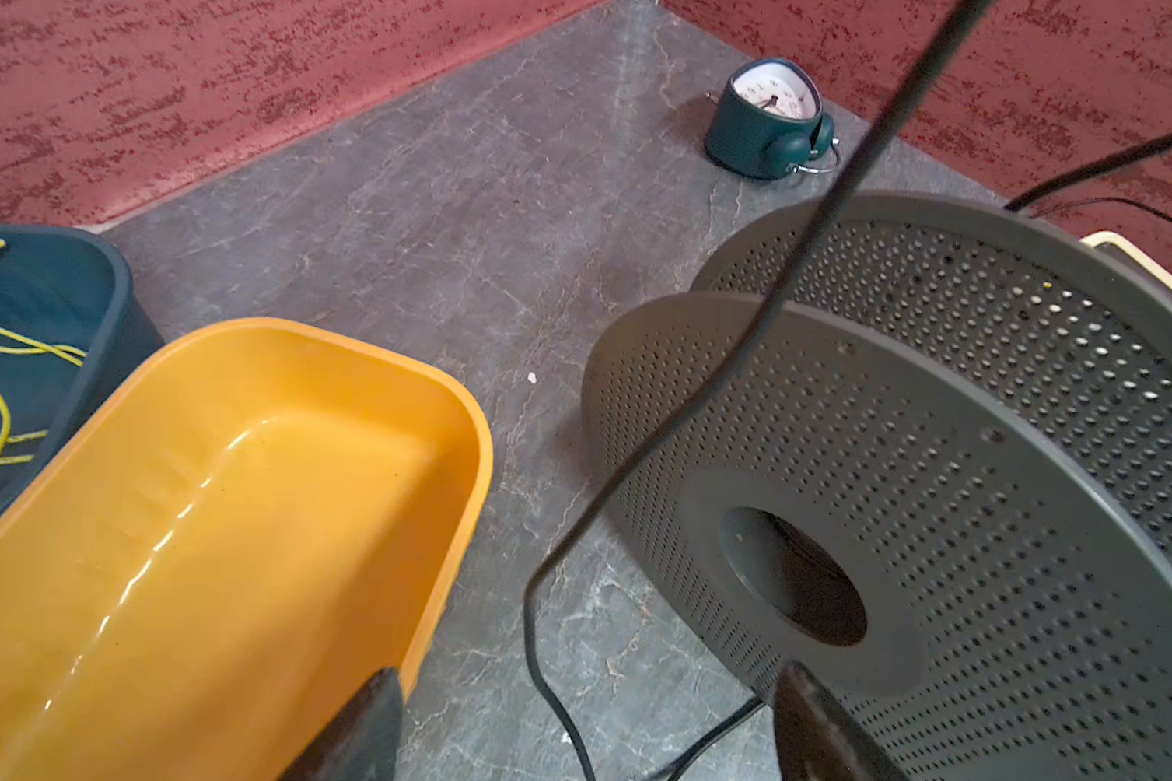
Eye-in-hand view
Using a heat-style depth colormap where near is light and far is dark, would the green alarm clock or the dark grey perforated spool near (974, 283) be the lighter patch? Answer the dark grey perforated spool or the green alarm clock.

the dark grey perforated spool

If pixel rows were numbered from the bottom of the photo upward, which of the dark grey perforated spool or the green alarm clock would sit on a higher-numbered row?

the green alarm clock

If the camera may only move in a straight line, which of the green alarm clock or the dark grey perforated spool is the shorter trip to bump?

the dark grey perforated spool

